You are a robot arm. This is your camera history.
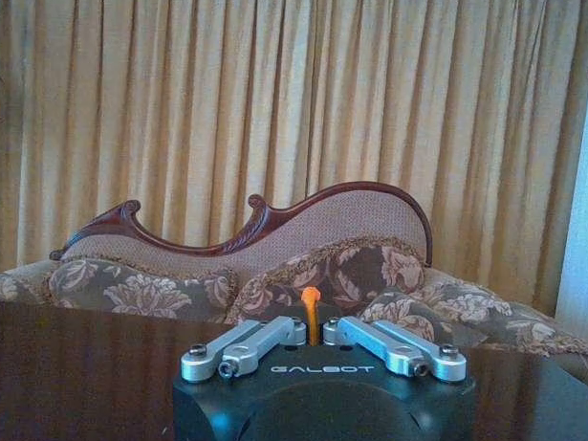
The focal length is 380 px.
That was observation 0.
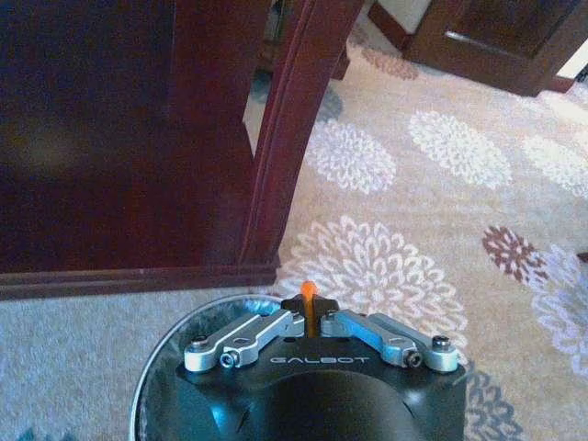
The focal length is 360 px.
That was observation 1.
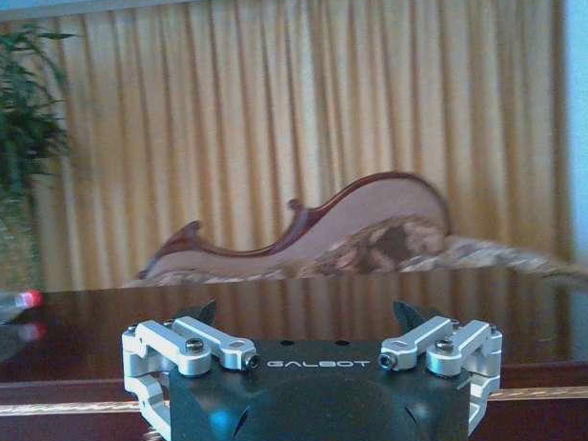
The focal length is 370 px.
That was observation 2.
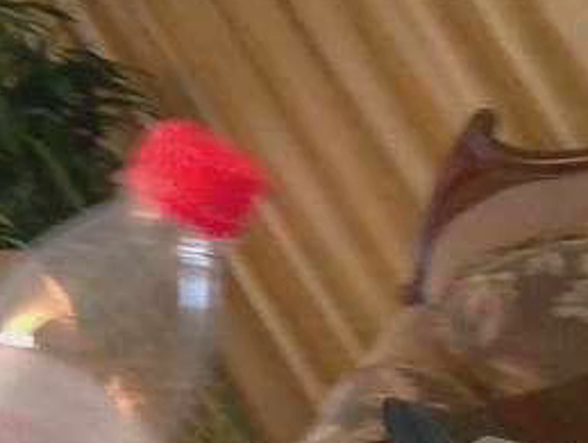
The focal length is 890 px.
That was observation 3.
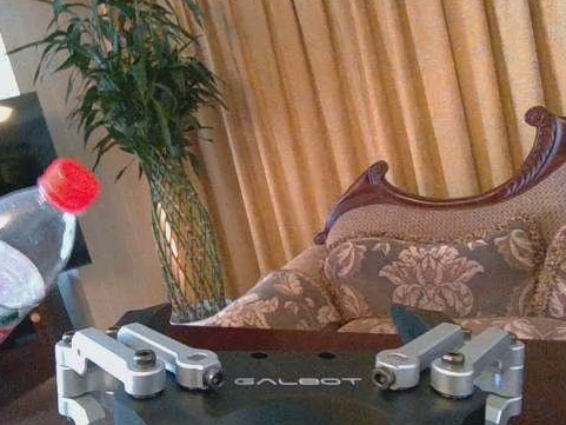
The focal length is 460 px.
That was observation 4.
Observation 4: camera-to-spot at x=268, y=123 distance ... 261 centimeters
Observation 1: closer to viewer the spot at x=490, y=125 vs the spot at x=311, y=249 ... The spot at x=311, y=249
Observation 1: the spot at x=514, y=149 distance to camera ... 147 centimeters
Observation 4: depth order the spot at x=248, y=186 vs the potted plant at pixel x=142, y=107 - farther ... The spot at x=248, y=186
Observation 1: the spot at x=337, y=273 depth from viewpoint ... 80 centimeters
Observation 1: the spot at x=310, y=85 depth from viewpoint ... 46 centimeters
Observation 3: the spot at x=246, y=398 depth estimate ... 300 centimeters
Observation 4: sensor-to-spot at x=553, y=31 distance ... 182 centimeters
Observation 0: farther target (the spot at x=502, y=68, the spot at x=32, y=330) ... The spot at x=502, y=68
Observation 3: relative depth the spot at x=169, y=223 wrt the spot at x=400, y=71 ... -224 centimeters
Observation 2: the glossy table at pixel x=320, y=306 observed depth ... 64 centimeters
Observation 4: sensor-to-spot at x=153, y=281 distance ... 309 centimeters
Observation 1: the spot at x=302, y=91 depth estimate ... 46 centimeters
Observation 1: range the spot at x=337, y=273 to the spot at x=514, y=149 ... 114 centimeters
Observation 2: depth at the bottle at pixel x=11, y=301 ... 67 centimeters
